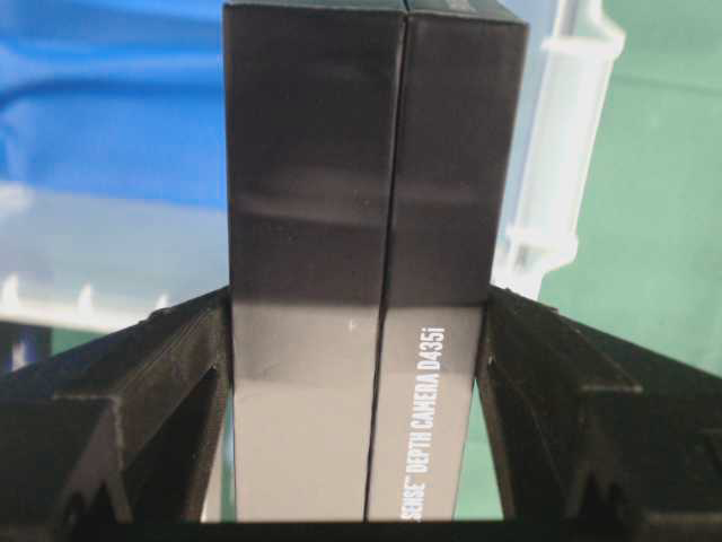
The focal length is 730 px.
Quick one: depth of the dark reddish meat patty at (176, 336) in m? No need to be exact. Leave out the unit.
dark reddish meat patty not visible

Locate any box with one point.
(373, 261)

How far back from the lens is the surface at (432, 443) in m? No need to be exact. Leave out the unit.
0.16

